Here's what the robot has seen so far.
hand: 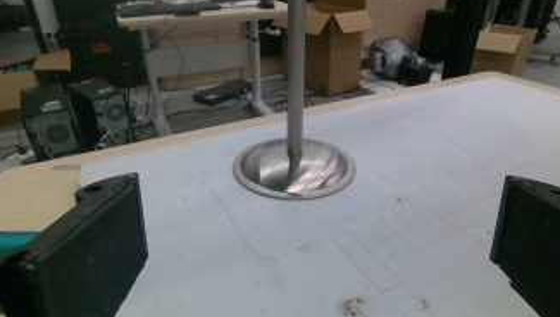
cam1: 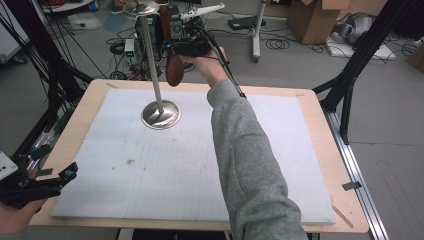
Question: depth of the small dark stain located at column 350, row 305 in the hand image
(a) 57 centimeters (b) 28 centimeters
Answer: b

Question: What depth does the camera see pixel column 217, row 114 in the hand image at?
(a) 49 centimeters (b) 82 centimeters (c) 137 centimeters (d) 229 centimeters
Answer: d

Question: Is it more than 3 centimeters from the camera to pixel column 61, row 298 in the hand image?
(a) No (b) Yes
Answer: b

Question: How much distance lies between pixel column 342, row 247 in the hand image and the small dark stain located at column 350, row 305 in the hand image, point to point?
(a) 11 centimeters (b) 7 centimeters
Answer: b

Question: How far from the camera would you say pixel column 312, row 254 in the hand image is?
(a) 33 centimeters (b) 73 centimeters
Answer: a

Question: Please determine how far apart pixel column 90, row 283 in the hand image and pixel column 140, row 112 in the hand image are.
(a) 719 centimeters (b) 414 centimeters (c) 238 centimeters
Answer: c

